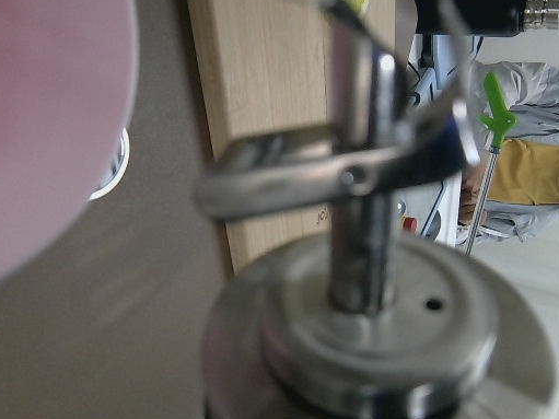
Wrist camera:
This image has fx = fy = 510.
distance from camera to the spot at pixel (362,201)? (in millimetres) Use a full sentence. The range from the camera to the spot at pixel (362,201) is 121 mm.
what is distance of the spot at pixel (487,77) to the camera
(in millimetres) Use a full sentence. The distance from the camera to the spot at pixel (487,77) is 1077 mm.
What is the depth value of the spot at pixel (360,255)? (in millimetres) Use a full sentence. Looking through the camera, the spot at pixel (360,255) is about 128 mm away.
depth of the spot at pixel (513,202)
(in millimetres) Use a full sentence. The camera depth at the spot at pixel (513,202) is 1502 mm.
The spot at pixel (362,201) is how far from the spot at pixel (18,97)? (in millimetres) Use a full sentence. The straight-line distance between the spot at pixel (18,97) and the spot at pixel (362,201) is 77 mm.
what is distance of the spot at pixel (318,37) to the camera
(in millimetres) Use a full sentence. The estimated depth of the spot at pixel (318,37) from the camera is 345 mm.
